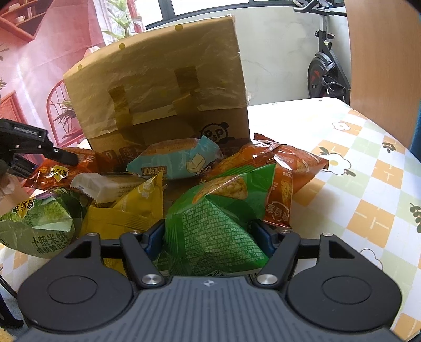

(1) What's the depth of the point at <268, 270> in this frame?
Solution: approximately 2.4 in
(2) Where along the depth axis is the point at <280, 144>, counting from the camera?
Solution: approximately 8.6 in
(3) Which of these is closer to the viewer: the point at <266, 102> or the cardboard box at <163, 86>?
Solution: the cardboard box at <163, 86>
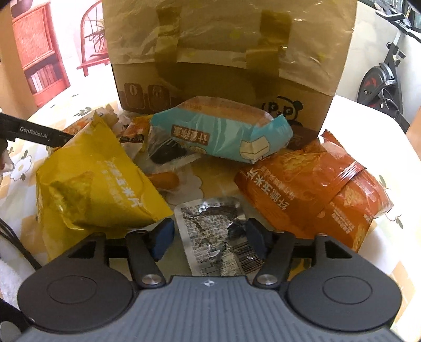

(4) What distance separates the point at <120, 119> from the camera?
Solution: approximately 10.8 in
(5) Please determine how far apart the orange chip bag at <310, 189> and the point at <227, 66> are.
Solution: approximately 5.5 in
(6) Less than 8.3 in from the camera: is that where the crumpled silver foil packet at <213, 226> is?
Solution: yes
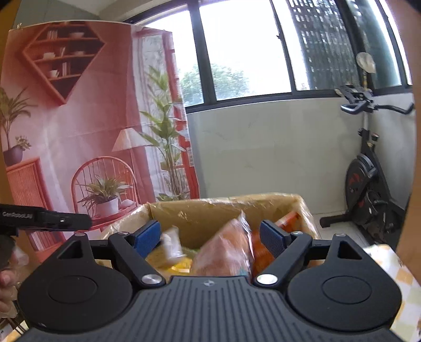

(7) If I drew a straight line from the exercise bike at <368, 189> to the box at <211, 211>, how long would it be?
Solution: approximately 43.9 in
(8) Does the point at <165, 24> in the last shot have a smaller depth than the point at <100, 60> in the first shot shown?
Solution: no
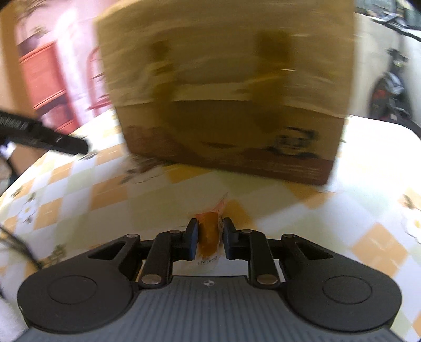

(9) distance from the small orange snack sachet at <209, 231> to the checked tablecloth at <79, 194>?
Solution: approximately 8.5 in
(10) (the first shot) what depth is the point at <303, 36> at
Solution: approximately 46.4 in
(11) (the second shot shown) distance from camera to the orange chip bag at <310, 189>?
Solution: approximately 5.0 in
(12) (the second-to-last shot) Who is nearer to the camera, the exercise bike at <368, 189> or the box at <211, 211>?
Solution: the box
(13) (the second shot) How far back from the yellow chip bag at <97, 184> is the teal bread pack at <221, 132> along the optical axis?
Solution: approximately 2.0 in
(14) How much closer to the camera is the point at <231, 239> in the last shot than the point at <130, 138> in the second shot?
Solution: 5.1 in
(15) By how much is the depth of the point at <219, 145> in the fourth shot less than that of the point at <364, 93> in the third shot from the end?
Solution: 29.9 in
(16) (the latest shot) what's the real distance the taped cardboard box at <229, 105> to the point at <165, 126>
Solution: approximately 3.4 in
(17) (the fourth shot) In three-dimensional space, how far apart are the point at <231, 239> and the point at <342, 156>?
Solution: approximately 9.1 in
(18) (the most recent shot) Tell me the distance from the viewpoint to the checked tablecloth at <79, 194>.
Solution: approximately 9.2 in
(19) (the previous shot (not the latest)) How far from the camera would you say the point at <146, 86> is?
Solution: approximately 44.4 in
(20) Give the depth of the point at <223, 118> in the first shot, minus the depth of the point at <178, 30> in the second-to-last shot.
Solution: -49.5 in
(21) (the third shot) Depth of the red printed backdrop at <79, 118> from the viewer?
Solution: approximately 33.0 in
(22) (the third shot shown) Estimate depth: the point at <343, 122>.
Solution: approximately 49.2 in
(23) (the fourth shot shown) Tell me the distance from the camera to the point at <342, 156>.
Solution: approximately 9.1 in
